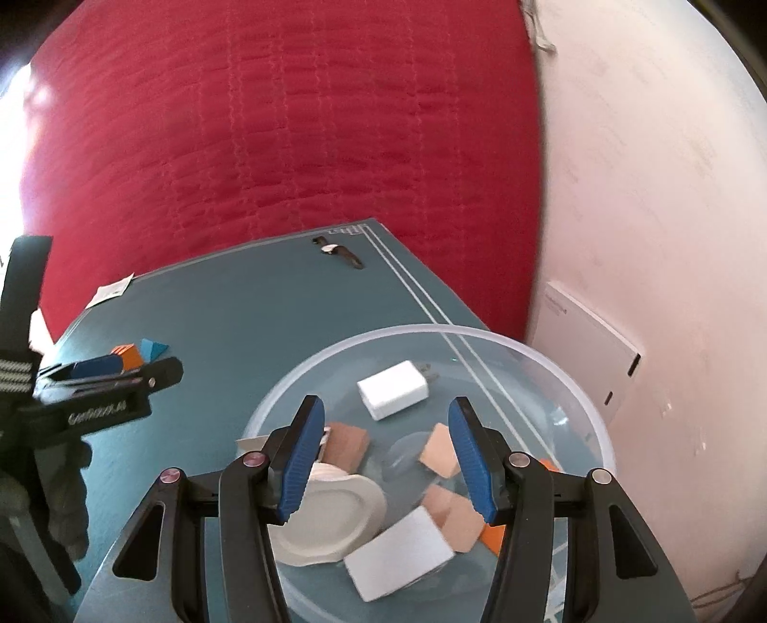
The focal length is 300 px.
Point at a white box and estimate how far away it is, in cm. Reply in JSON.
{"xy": [398, 559], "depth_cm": 10.7}
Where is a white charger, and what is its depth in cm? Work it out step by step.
Position in the image: (393, 388)
Edge pixels: (385, 369), (403, 409)
Size in the image = sqrt((403 - 385)^2 + (409 - 369)^2) = 44 px
Actual size ≈ 3.2 cm
Distance from the camera = focal length * actual size / size in the image = 300 * 3.2 / 44 = 21.8 cm
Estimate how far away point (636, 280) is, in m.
0.495
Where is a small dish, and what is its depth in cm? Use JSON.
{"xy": [331, 523], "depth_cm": 12.2}
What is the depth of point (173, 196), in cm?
52.2
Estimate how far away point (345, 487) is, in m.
0.121
